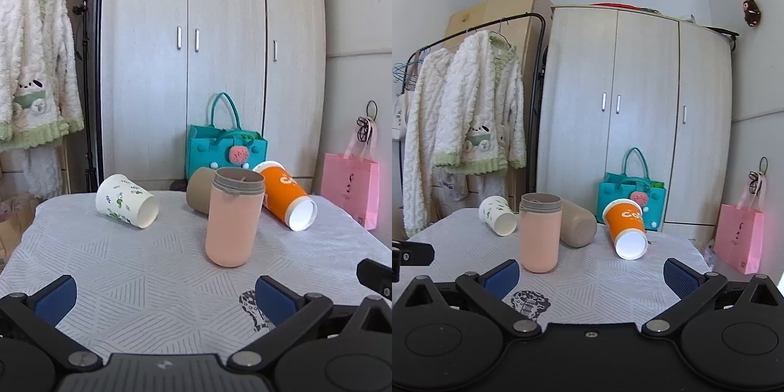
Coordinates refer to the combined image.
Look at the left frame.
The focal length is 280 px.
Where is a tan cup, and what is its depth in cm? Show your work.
Position in the image: (198, 195)
Endpoints: (196, 210), (203, 167)
Size in the image = sqrt((203 - 196)^2 + (210 - 167)^2) = 44 px
Actual size ≈ 7.4 cm
Depth = focal length * actual size / size in the image = 280 * 7.4 / 44 = 47.1 cm
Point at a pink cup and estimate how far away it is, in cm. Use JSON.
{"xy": [232, 222], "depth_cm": 30.8}
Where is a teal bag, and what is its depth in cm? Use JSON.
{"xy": [225, 149], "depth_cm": 95.2}
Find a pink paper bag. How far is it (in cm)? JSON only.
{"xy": [350, 187], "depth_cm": 92.5}
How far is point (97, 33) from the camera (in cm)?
87.1
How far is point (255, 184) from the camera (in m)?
0.289
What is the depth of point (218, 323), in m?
0.255
